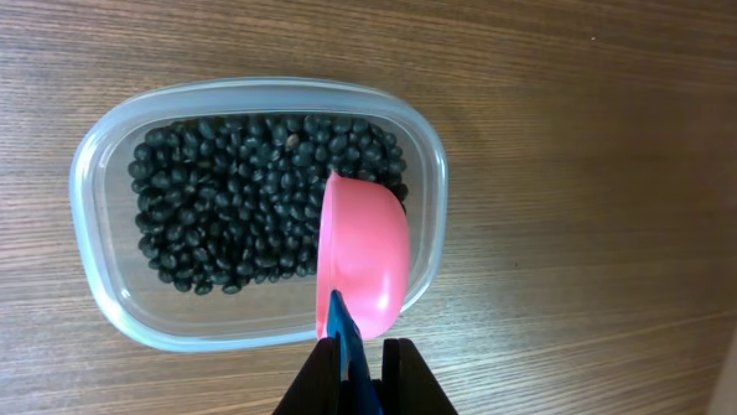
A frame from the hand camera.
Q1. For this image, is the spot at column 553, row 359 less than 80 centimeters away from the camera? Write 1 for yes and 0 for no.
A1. 1

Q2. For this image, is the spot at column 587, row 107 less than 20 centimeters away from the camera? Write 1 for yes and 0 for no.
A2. 0

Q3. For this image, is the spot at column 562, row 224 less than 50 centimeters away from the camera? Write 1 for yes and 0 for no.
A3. 1

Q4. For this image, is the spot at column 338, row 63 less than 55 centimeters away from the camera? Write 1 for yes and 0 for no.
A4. 1

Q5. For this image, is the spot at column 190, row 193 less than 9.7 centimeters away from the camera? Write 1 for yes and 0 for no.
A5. 0

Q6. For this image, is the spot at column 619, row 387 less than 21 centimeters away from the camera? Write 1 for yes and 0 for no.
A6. 0

